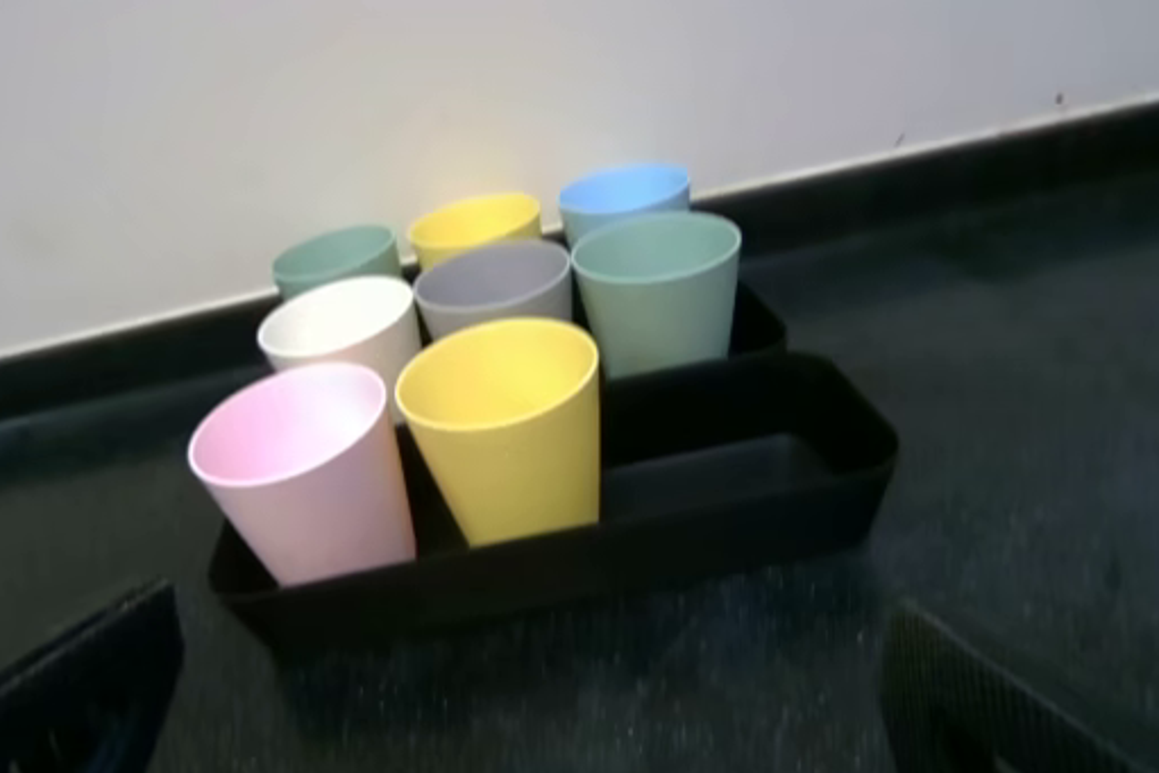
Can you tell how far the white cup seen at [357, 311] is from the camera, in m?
0.365 m
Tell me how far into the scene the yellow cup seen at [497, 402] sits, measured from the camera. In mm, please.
310 mm
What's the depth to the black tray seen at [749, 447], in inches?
13.4 in
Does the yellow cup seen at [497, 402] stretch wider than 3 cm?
Yes
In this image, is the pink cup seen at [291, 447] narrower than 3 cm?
No
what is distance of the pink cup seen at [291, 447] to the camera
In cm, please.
30.3 cm
